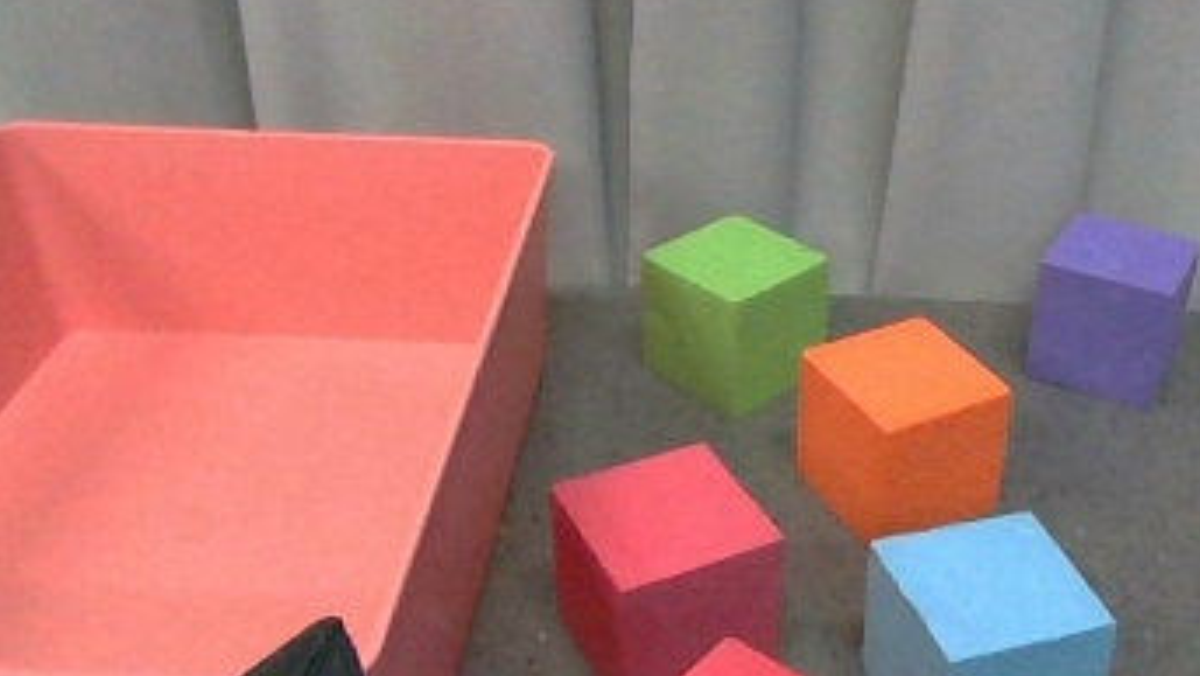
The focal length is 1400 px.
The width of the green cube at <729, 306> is 8.2 cm.
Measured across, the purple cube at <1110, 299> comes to 6.5 cm.
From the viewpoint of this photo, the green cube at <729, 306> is 59.4 cm away.
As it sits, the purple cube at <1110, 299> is 6.5 cm tall.
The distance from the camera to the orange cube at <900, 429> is 51.9 cm.
